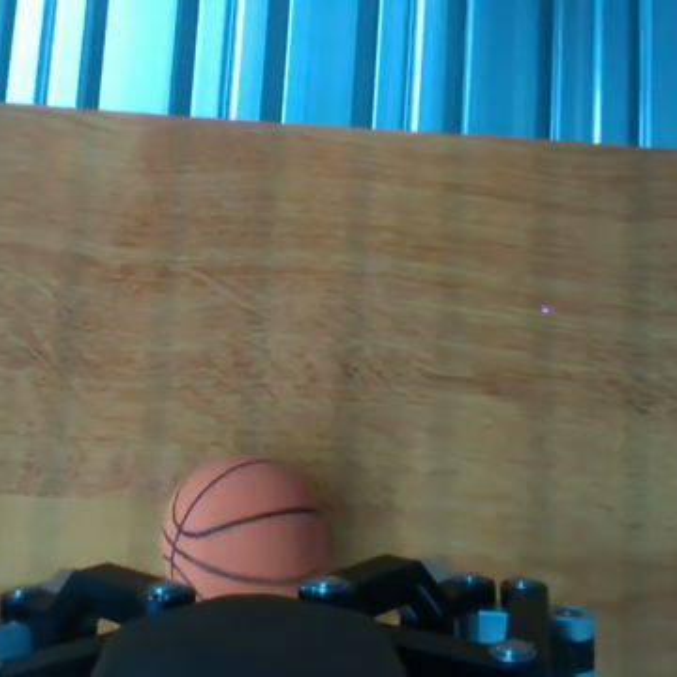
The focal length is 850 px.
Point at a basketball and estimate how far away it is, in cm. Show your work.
Location: (245, 529)
Edges: (161, 531), (323, 524)
Span in pixels = √((323 − 161)² + (531 − 524)²) = 162 px
Actual span ≈ 5.7 cm
Depth = focal length × actual span / span in pixels = 850 × 5.7 / 162 = 29.9 cm
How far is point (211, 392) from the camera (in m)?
0.352
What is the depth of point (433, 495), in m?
0.347
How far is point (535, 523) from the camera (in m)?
0.346
